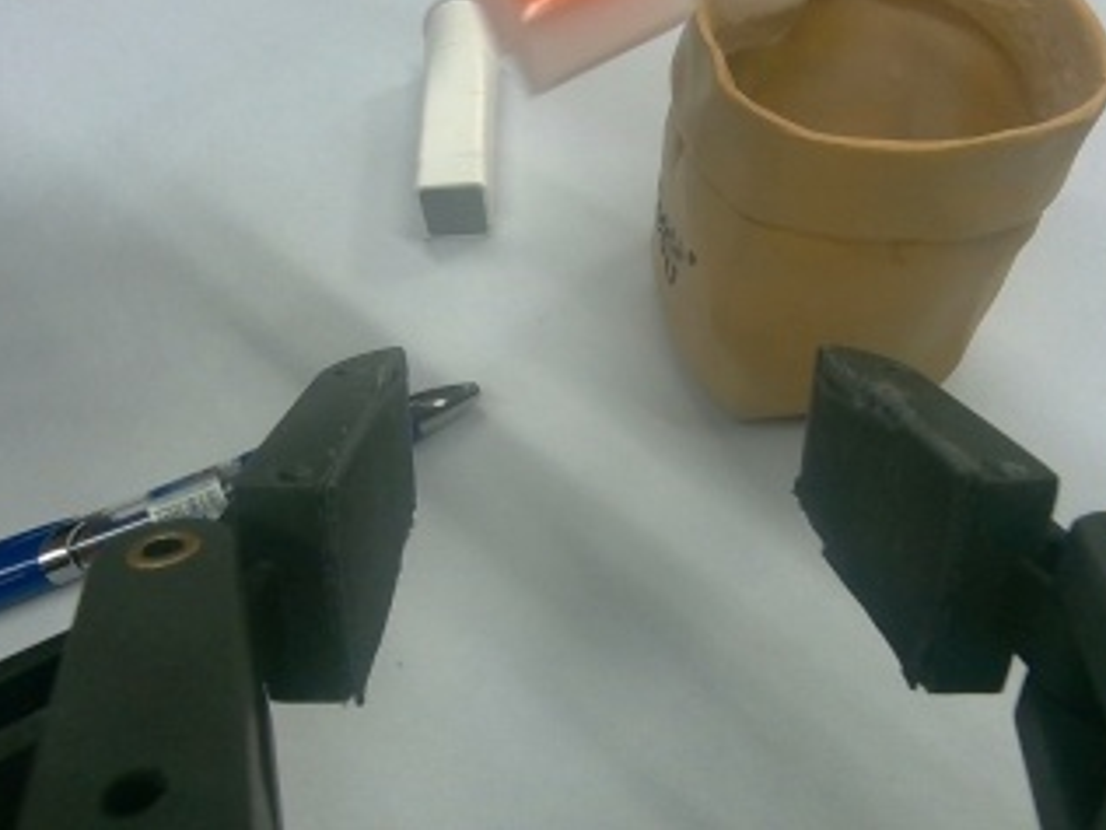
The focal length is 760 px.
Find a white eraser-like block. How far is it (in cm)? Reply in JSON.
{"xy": [460, 82], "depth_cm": 22.3}
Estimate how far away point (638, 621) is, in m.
0.149
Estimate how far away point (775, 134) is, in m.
0.115
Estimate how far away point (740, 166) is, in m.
0.124
